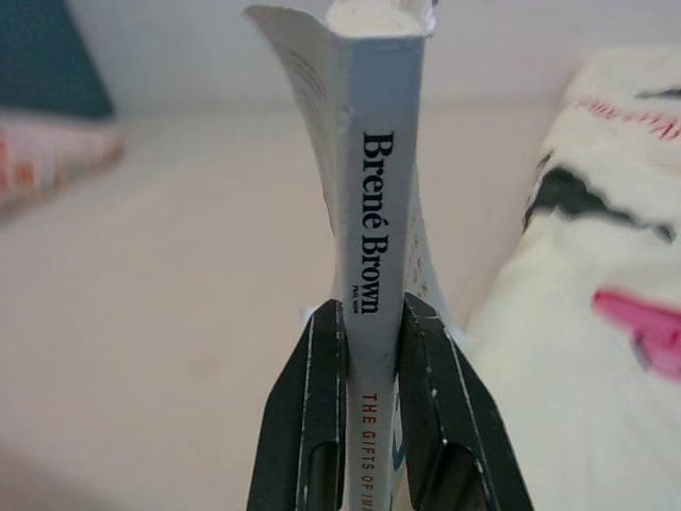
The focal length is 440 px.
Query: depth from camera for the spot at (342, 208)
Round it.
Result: 7 cm
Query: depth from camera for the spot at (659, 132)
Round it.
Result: 50 cm
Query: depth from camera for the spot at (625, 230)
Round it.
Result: 38 cm
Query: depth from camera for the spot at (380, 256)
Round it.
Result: 8 cm
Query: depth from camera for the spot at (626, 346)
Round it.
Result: 27 cm
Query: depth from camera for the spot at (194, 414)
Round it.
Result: 33 cm
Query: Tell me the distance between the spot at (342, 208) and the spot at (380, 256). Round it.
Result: 1 cm
